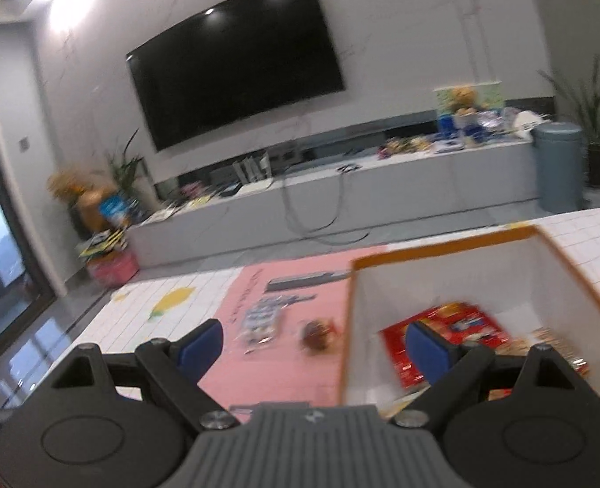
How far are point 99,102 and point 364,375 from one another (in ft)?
7.852

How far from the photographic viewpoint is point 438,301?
0.341 meters

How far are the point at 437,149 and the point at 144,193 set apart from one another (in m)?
1.791

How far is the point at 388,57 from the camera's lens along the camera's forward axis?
142.4cm

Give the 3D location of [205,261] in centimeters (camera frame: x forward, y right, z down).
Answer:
(184.5, -54.2, 10.0)

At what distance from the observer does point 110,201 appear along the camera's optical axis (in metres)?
1.983

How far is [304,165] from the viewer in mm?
1775

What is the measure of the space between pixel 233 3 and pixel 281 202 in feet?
3.593

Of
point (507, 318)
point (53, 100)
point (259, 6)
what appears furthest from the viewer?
point (53, 100)

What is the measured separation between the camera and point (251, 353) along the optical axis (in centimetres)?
42.4

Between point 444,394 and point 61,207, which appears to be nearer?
point 444,394

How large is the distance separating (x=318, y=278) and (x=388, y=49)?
4.585 ft

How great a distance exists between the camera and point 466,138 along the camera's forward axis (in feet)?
4.486

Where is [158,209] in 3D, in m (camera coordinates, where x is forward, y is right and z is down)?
(2.034, -0.931, -0.223)

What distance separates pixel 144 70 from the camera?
5.238ft

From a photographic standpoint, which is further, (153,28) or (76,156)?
(76,156)

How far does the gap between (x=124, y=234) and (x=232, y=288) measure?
1.699 metres

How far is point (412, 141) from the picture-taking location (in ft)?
5.150

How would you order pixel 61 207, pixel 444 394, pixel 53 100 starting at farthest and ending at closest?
1. pixel 61 207
2. pixel 53 100
3. pixel 444 394

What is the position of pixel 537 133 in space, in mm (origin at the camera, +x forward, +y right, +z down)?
(1106, 1024, -486)

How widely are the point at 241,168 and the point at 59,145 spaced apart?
1667 mm

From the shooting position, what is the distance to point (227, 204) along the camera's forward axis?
1.698m
